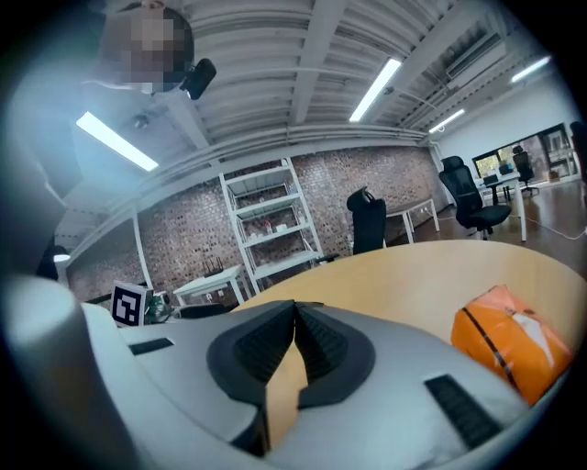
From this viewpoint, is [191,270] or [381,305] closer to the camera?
[381,305]

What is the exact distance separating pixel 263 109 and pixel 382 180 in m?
2.868

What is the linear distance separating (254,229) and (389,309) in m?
2.265

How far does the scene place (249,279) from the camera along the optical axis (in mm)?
2198

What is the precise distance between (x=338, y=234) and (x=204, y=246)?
245.2 cm

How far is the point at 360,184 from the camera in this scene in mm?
2714

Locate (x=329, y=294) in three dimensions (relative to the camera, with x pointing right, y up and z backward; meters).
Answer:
(0.115, -0.202, -0.419)

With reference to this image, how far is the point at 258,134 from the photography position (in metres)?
1.863

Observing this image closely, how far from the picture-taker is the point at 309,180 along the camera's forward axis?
2530mm

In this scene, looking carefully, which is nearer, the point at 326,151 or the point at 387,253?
the point at 387,253

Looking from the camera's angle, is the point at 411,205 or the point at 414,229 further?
the point at 414,229

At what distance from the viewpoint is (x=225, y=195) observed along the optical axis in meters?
1.615

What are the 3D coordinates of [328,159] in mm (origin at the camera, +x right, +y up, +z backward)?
(714, 1502, -2630)

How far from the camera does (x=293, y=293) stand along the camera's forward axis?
0.525m

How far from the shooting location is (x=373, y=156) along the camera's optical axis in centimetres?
284.7

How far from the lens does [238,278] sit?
7.026ft

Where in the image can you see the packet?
[510, 350]

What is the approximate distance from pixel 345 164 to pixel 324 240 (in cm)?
168.2
